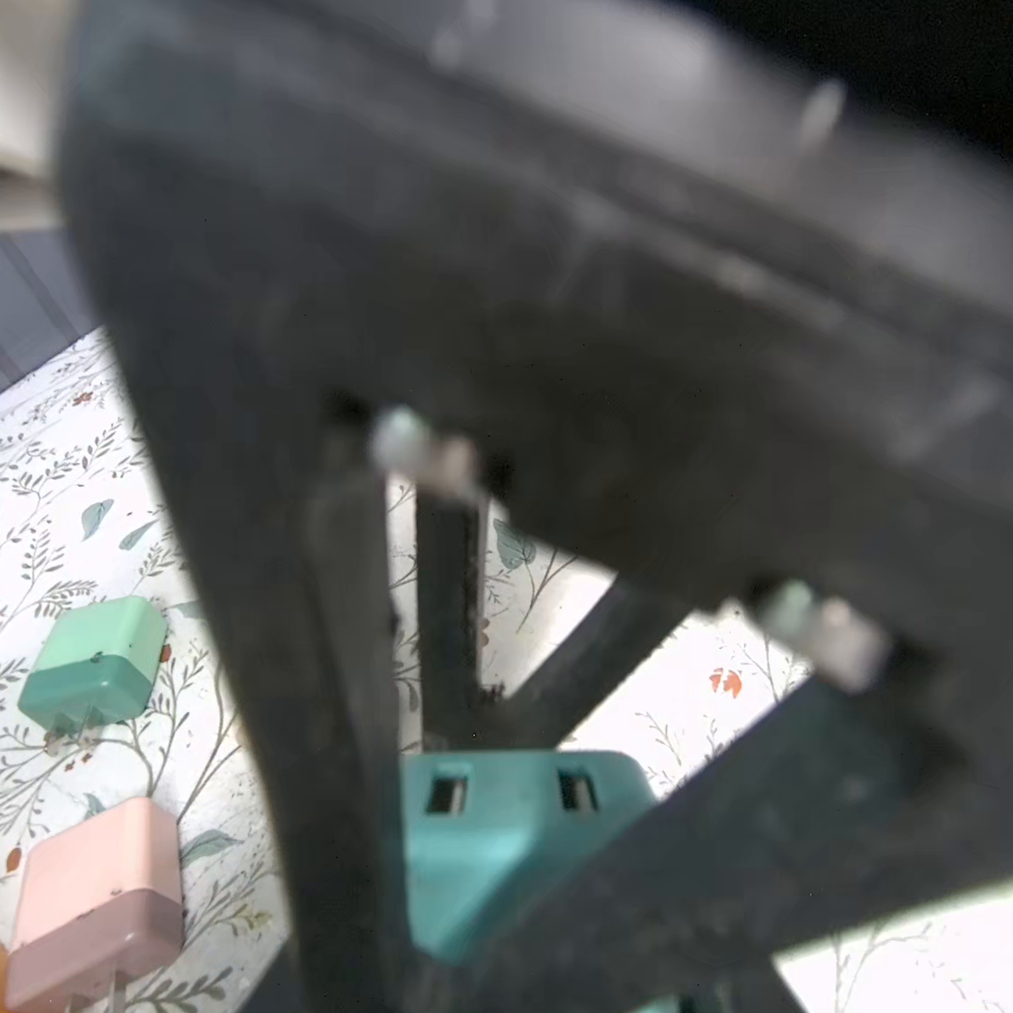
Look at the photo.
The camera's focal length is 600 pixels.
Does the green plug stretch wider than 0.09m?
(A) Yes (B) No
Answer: (B)
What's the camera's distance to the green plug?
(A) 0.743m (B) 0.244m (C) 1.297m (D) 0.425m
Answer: (B)
